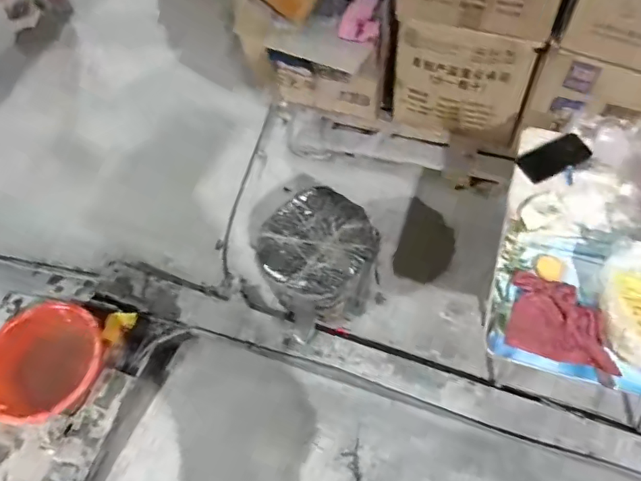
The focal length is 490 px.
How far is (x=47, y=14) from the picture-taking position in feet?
8.058

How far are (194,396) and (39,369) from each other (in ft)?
1.362

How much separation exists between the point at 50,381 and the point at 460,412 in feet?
3.694

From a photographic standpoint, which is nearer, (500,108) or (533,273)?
(533,273)

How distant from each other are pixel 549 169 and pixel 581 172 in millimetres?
70

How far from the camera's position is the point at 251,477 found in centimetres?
130.9

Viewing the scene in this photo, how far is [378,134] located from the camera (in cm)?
170.4

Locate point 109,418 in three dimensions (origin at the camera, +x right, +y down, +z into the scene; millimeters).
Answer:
(-572, 485, 1387)

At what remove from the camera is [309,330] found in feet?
4.712

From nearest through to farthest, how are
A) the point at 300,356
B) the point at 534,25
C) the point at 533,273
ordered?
the point at 533,273, the point at 534,25, the point at 300,356

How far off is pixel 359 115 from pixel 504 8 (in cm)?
60.3

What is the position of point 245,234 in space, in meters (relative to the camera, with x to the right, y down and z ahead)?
(-0.262, -0.020, 1.765)

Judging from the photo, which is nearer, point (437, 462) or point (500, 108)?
point (437, 462)

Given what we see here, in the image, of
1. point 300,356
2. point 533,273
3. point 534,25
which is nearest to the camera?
point 533,273

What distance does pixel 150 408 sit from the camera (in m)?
1.440

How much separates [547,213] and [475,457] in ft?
2.141

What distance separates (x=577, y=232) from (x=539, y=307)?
20.5cm

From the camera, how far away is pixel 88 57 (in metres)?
2.560

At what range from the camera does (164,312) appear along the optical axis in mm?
1596

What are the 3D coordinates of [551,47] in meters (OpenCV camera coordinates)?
(0.601, -0.501, 1.236)

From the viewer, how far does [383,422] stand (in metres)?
1.318

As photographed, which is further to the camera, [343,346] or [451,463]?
[343,346]

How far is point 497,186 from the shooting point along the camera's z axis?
153.7 cm
